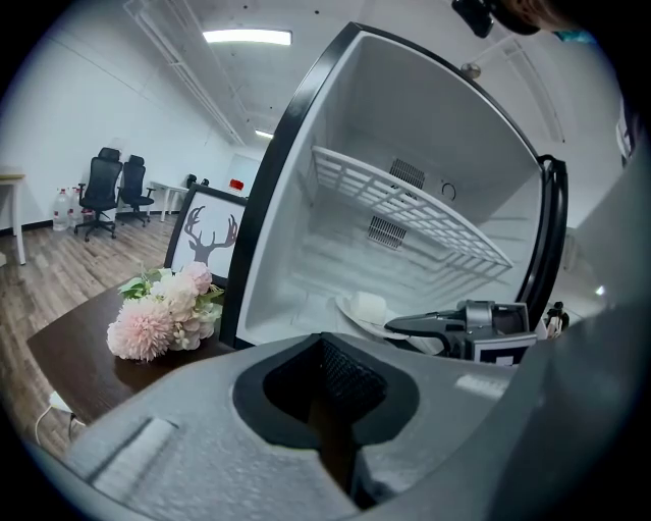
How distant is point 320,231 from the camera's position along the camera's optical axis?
1.099ft

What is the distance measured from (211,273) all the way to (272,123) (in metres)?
5.28

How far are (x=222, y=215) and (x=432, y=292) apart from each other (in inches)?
20.50

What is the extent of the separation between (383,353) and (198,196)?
392 millimetres

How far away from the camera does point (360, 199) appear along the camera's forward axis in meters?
0.26

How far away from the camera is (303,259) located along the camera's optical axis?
345 mm

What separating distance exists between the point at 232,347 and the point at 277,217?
158 millimetres

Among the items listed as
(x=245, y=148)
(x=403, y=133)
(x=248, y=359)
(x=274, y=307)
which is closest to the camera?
(x=248, y=359)

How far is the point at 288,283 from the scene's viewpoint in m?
0.31

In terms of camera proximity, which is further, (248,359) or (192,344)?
(192,344)

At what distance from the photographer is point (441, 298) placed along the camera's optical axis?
31.0 centimetres

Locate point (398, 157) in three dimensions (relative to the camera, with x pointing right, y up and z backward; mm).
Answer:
(173, 242, -302)

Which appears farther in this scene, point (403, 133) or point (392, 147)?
point (392, 147)

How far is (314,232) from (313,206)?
2.29 inches

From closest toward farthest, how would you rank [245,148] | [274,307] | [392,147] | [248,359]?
[248,359], [274,307], [392,147], [245,148]

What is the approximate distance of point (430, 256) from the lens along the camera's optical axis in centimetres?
34.7

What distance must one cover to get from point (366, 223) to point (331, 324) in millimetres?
228

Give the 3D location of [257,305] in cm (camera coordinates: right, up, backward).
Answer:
(-7.5, -5.0, -15.8)

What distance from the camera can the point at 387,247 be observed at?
1.135 feet

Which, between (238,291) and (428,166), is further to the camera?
(428,166)

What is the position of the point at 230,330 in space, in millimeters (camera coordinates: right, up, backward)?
(-105, -79, -147)

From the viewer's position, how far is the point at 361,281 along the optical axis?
1.176ft

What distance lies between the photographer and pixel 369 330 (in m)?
0.21
